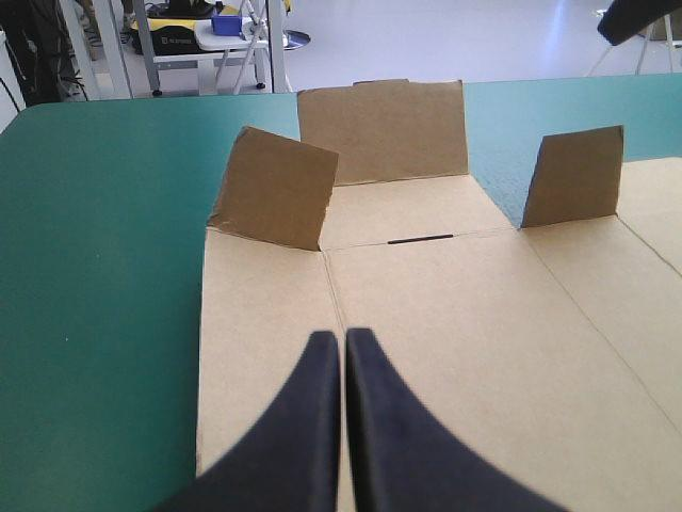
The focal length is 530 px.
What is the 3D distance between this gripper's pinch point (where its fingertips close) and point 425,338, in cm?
26.5

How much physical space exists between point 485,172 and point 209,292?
0.326 meters

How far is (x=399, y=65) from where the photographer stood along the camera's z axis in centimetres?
296.4

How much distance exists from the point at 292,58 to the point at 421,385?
9.727 feet

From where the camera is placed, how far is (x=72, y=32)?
6.279ft

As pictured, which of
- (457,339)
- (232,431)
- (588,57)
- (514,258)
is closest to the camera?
(232,431)

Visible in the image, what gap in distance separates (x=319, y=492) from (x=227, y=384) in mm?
295

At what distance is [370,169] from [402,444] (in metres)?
0.488

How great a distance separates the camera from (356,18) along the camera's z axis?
3.736 metres

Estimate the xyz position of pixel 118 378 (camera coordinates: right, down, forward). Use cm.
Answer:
(-14.2, 9.7, 34.5)

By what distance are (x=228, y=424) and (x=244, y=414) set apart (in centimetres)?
1.1

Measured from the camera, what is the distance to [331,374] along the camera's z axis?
0.311 feet

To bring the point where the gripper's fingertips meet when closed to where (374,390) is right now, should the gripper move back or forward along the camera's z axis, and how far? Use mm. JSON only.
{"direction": "back", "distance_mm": 32}

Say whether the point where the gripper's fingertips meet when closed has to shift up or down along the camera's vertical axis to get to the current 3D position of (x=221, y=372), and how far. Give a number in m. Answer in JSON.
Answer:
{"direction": "down", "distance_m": 0.063}

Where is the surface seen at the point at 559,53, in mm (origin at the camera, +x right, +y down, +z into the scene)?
(1298, -1025, 3099)

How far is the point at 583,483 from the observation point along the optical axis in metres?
0.289

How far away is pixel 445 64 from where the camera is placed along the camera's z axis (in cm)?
297.6

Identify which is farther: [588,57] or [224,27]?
[588,57]

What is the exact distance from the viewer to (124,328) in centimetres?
38.2

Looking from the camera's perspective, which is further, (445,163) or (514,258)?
(445,163)

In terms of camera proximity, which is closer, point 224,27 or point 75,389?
point 75,389

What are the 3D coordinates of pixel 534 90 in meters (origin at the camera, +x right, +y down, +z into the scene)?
(0.287, -0.203, 0.772)

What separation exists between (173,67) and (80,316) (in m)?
2.645

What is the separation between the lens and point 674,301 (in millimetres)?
406

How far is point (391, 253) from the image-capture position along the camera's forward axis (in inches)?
17.86

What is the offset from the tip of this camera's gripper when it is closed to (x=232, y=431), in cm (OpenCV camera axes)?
(-6.3, 8.8, 19.3)

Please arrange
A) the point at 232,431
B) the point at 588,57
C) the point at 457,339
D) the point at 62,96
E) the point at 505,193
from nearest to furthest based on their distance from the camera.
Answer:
the point at 232,431, the point at 457,339, the point at 505,193, the point at 62,96, the point at 588,57
